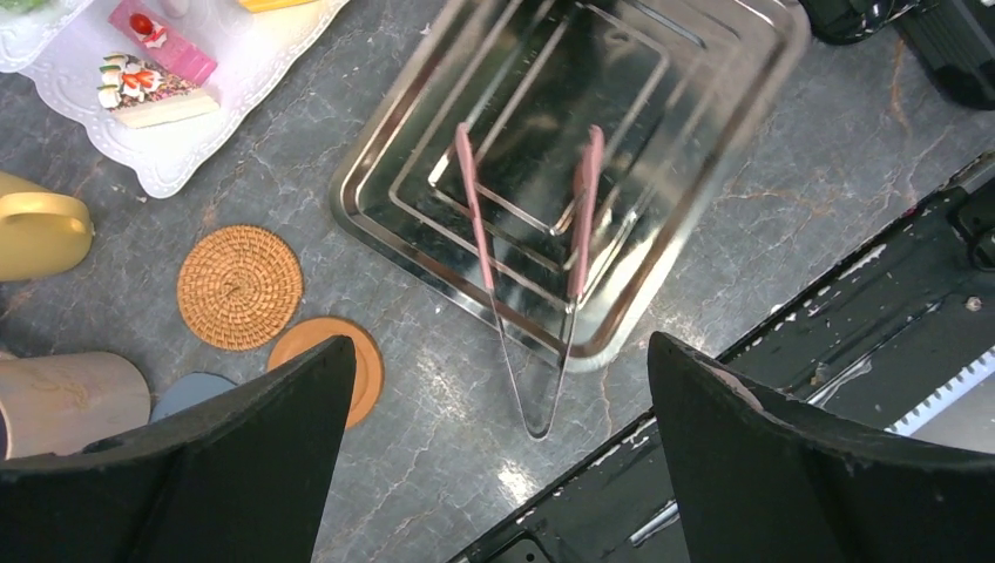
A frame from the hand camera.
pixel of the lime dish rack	not found
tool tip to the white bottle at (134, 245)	not in frame
